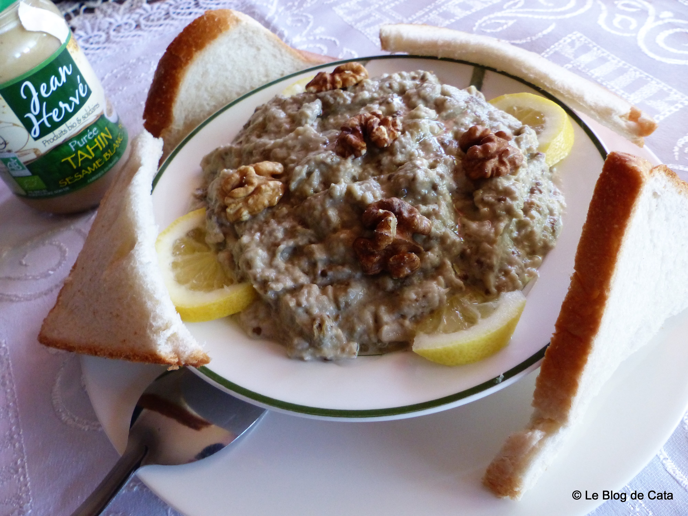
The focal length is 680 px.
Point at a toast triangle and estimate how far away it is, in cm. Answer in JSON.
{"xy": [123, 279], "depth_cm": 30.4}
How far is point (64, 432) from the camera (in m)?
0.319
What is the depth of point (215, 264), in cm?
32.9
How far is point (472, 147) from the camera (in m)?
0.318
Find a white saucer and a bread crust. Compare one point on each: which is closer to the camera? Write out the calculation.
White saucer: at (397, 369), depth ≈ 28.4 cm
Bread crust: at (522, 69), depth ≈ 37.9 cm
Compare the depths: 28.4 < 37.9
Answer: white saucer
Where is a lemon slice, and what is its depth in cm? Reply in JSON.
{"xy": [198, 273], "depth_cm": 32.7}
